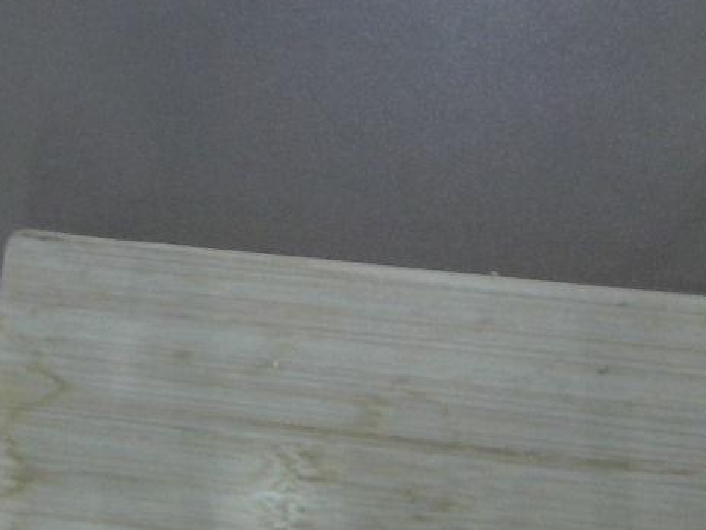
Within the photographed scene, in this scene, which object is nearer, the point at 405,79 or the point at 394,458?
the point at 394,458

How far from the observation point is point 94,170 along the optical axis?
0.184 metres

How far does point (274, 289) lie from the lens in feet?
0.531

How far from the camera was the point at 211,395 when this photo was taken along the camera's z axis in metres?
0.160

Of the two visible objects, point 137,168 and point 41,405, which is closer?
point 41,405

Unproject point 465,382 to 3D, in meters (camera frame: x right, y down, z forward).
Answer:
(0.025, 0.026, 0.158)

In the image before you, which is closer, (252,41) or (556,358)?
(556,358)

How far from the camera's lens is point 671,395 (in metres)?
0.156

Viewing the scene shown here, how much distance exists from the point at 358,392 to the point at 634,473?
6.3 centimetres

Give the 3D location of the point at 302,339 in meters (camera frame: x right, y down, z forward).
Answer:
(-0.012, 0.017, 0.160)

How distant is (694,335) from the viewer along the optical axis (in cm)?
15.7

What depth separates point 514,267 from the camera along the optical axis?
17.7cm

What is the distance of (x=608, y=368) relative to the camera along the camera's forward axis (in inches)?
6.19

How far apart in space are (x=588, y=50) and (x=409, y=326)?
0.088m

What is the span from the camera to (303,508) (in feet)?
0.516

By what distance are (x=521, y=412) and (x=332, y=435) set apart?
0.140 feet

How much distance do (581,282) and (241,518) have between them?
9.9 centimetres

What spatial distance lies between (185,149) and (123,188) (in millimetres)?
19

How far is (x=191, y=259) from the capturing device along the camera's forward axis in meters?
0.163

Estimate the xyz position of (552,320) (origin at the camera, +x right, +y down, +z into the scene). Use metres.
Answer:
(0.045, 0.012, 0.159)
